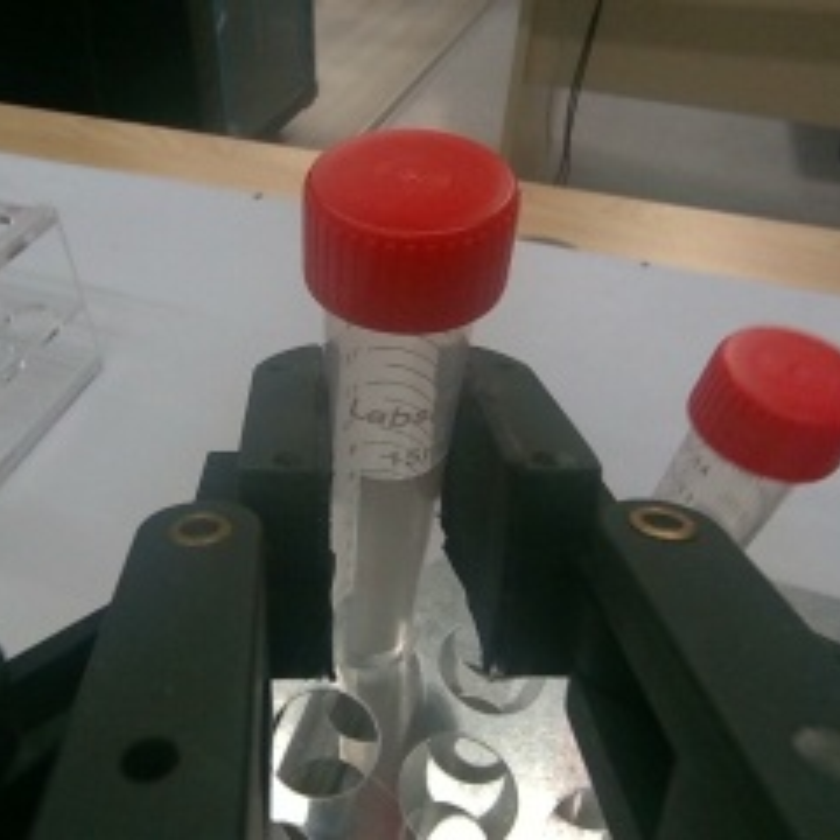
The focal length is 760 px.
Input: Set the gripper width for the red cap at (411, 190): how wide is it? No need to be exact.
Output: about 2 centimeters
